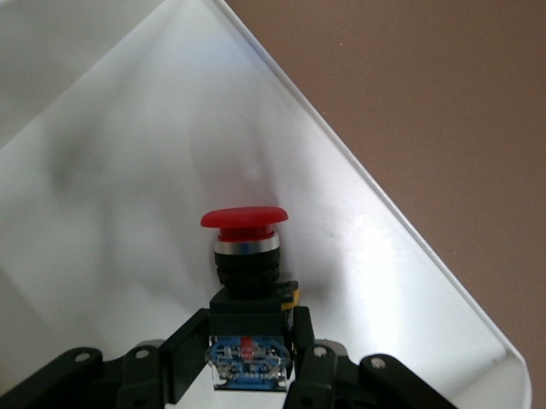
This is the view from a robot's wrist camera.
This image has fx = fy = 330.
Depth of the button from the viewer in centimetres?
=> 14.2
